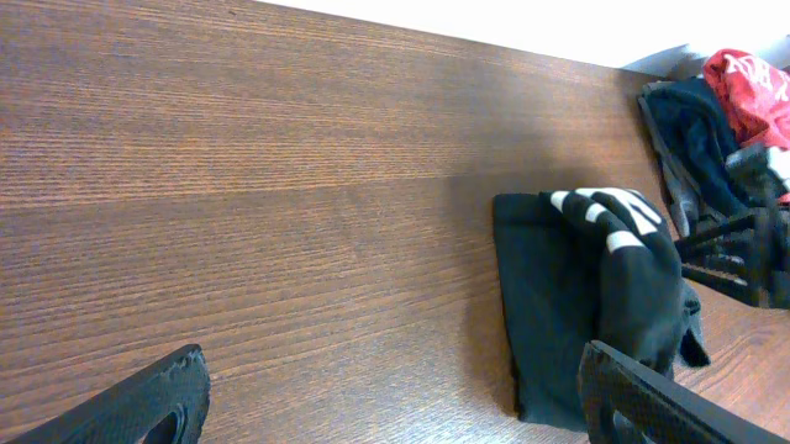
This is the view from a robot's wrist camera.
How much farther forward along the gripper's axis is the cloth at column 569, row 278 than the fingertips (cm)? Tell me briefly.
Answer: 22.5 cm.
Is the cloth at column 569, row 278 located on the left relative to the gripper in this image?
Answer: No.
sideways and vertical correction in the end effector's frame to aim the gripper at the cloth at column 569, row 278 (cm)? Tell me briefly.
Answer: Go 15.4 cm right and 12.7 cm down.
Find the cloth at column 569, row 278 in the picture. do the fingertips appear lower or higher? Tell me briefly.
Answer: The fingertips are lower in the picture.
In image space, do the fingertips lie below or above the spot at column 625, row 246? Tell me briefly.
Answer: In the image, the fingertips are below the spot at column 625, row 246.
